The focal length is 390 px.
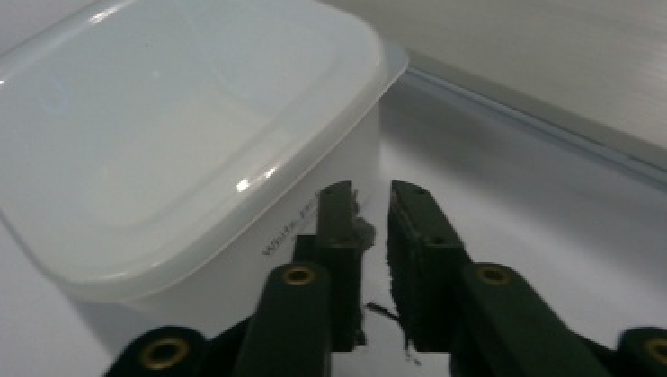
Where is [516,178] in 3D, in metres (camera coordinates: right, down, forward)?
(0.074, -0.004, 0.157)

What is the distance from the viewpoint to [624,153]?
147 mm

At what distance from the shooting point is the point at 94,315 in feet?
0.499

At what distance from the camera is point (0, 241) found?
0.588ft

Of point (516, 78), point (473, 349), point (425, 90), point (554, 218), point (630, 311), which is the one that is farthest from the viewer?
point (425, 90)

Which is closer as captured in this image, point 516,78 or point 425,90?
point 516,78

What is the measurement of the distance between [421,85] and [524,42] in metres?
0.049

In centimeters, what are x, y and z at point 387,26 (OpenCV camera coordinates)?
(2.8, -8.4, 20.1)

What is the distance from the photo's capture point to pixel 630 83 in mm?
155

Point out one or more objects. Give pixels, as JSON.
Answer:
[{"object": "container", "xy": [173, 130]}]

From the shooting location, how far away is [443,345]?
0.247 feet

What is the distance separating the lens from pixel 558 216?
145 millimetres

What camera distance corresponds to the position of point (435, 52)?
0.182m

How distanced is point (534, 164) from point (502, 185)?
18mm

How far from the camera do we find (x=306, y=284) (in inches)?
2.67

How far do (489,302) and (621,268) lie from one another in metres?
0.102

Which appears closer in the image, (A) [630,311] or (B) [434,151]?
(A) [630,311]

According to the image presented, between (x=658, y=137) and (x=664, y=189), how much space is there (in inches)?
0.80
